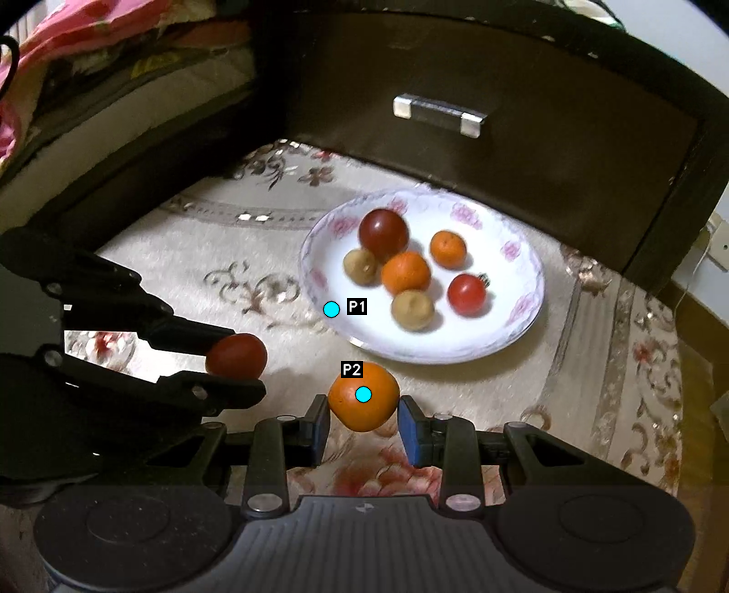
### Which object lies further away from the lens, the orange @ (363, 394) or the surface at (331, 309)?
surface at (331, 309)

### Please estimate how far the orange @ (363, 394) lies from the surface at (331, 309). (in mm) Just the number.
101

